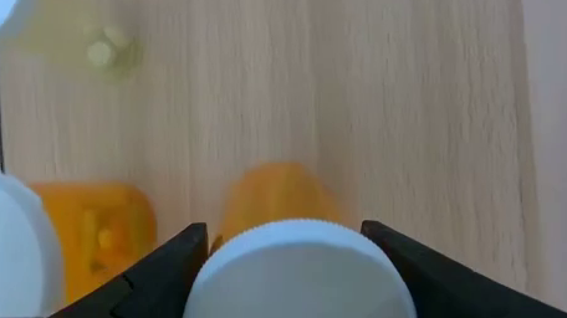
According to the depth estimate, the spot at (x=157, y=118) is 150 mm from the camera.
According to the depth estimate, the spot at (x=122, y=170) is 151 mm from the camera.
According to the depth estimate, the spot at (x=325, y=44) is 143 mm from the camera.
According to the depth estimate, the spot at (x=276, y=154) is 145 mm from the camera.
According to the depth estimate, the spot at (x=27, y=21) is 98 mm from the camera.
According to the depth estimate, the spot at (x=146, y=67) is 151 mm from the camera.
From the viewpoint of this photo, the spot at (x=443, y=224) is 138 mm away.
